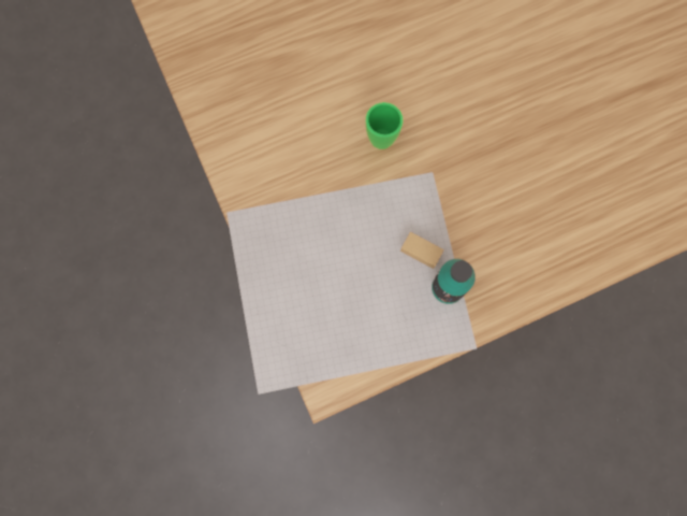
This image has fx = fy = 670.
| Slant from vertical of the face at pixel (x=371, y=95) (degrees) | 90 degrees |
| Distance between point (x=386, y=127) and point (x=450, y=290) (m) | 0.316 m |
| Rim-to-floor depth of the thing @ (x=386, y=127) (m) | 0.072 m |
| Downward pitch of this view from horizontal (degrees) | 77 degrees |
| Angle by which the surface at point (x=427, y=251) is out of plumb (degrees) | 90 degrees |
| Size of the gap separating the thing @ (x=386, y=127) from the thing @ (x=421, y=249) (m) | 0.147 m |
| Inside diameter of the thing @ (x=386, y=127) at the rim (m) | 0.051 m |
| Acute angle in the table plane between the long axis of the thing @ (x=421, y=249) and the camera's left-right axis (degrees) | 29 degrees |
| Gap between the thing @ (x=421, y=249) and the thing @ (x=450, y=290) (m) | 0.011 m |
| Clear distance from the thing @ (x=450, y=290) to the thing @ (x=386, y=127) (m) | 0.219 m |
